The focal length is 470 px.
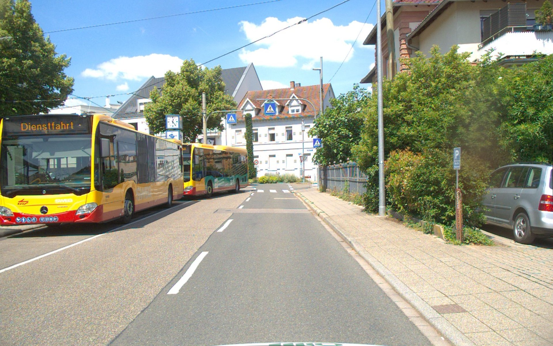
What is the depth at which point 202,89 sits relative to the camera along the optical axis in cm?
4321

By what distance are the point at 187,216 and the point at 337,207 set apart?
5.61 m

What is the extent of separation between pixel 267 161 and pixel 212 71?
856 inches

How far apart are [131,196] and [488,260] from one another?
10.8m

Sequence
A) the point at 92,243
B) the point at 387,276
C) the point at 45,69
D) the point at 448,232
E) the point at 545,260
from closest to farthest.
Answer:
the point at 387,276
the point at 545,260
the point at 448,232
the point at 92,243
the point at 45,69

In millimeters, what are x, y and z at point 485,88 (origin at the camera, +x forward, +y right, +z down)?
(13275, 5827, -2210)

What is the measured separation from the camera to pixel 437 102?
1340 cm

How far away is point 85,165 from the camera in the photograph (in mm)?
13136

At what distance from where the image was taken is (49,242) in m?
10.9

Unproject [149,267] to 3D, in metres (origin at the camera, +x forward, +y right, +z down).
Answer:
(7.68, -2.18, 1.53)

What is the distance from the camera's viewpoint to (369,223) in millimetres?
12274

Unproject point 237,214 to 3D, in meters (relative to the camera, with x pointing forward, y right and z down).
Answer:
(16.79, -1.56, 1.51)

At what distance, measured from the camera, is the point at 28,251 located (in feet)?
31.0

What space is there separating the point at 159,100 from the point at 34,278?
3863cm

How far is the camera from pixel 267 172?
5868cm

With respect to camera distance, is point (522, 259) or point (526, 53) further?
point (526, 53)

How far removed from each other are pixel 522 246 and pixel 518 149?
16.7 ft

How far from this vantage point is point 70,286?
6414mm

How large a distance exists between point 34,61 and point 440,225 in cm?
2831

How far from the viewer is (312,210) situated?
18.7 m

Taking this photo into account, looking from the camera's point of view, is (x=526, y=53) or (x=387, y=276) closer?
(x=387, y=276)

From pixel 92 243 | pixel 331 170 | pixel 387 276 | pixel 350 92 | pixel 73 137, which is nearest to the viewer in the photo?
pixel 387 276

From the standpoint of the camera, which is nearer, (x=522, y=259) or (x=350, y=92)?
(x=522, y=259)
